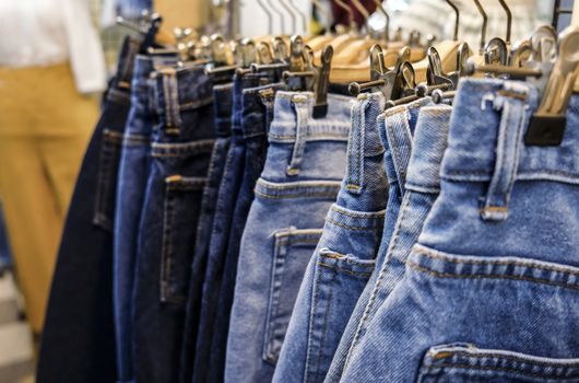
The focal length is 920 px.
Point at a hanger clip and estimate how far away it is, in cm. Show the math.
Pixel: (322, 83)
Opposite edges: (318, 117), (328, 45)
Span in pixels = √((328 - 318)² + (117 - 45)²) = 73 px
Real span ≈ 5.7 cm
Distance from the camera = focal length × real span / span in pixels = 920 × 5.7 / 73 = 71.8 cm
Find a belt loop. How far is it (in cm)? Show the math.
Pixel: (506, 150)
Opposite edges: (495, 220), (516, 84)
Span in pixels = √((516 - 495)² + (220 - 84)²) = 138 px
Real span ≈ 7.4 cm
Distance from the camera = focal length × real span / span in pixels = 920 × 7.4 / 138 = 49.3 cm
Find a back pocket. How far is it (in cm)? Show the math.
Pixel: (286, 283)
Opposite edges: (268, 362), (298, 230)
Span in pixels = √((298 - 268)² + (362 - 230)²) = 135 px
Real span ≈ 10.9 cm
Distance from the camera = focal length × real span / span in pixels = 920 × 10.9 / 135 = 74.3 cm
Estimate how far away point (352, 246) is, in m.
0.61
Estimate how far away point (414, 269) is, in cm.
50.9
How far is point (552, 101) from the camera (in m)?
0.51
